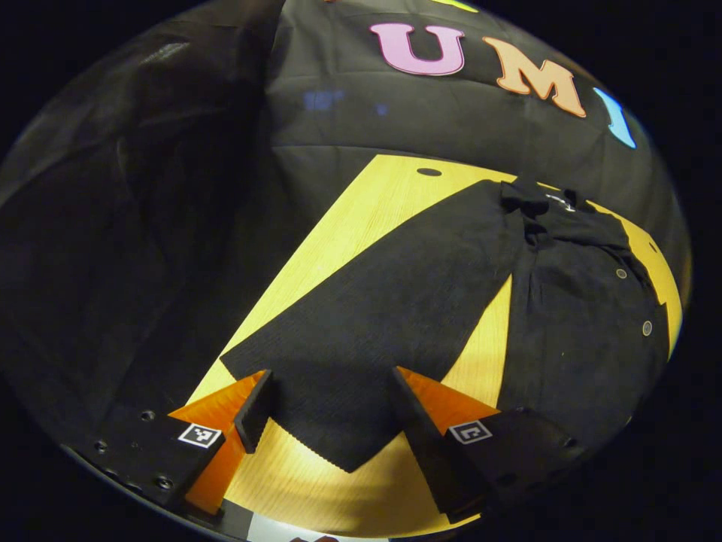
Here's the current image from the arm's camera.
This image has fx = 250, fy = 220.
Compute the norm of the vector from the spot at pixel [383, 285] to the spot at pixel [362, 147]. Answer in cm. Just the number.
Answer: 72.4
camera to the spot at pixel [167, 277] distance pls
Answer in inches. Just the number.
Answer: 13.7
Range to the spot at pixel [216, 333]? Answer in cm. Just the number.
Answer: 46.3
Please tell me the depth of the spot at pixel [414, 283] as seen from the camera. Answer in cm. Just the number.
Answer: 18.6
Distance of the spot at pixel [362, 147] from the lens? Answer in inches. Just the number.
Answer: 28.1
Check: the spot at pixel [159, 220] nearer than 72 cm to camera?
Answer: yes
